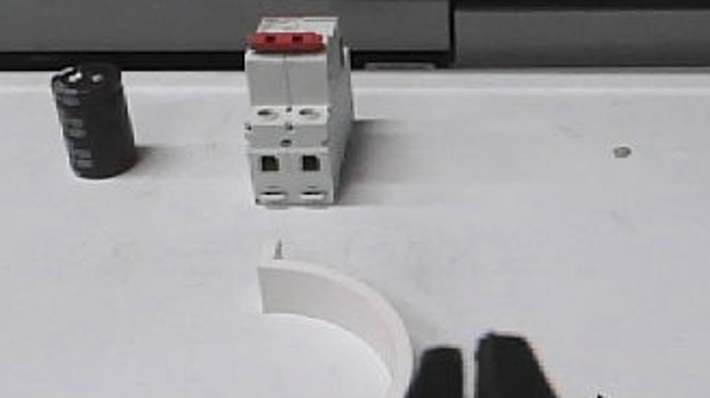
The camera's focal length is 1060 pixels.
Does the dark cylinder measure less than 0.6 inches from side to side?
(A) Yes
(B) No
B
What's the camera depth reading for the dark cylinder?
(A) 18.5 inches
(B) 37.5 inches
A
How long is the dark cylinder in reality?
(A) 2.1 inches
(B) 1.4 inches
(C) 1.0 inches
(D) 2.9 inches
A
